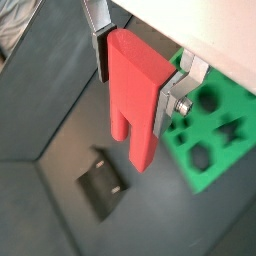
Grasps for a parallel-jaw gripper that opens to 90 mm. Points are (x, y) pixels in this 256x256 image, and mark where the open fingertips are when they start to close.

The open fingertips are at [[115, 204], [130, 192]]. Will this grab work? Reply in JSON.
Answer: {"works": false, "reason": "off_balance"}

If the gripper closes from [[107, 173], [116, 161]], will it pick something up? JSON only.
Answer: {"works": true}

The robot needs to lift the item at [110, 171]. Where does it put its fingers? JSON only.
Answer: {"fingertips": [[106, 172], [117, 162]]}

